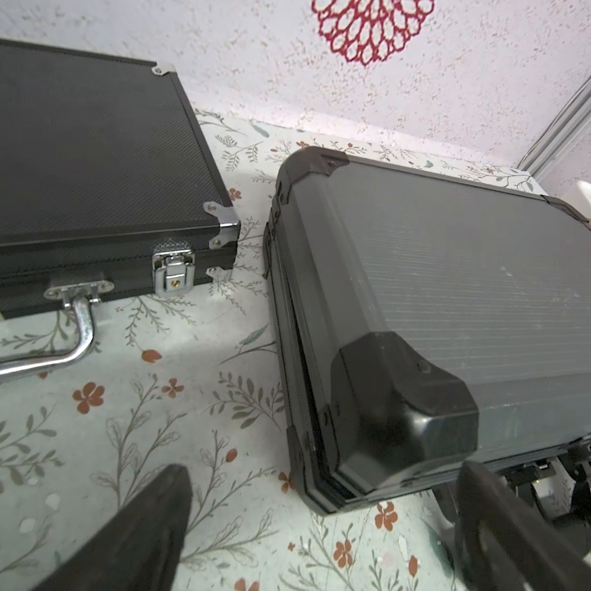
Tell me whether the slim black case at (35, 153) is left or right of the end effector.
The answer is left.
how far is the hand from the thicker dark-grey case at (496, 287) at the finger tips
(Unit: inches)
6.3 in in a straight line.
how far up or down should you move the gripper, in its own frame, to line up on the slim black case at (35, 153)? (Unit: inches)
Shift 2.7 in up.
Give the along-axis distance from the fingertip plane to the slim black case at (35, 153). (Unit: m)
The slim black case at (35, 153): 0.158 m.
